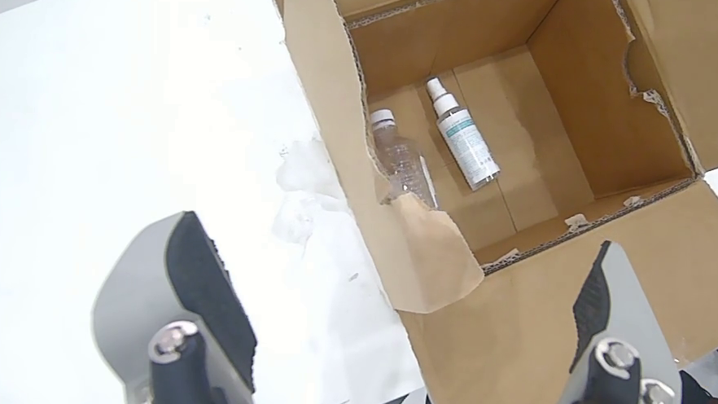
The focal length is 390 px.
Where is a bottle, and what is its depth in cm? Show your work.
Position in the image: (466, 143)
Endpoints: (431, 78), (487, 183)
Size in pixels = sqrt((487 - 431)^2 + (183 - 78)^2) = 119 px
Actual size: about 14.3 cm
Distance = focal length * actual size / size in pixels = 390 * 14.3 / 119 = 46.9 cm
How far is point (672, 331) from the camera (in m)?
0.286
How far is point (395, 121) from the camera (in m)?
0.472
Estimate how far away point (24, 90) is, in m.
0.425
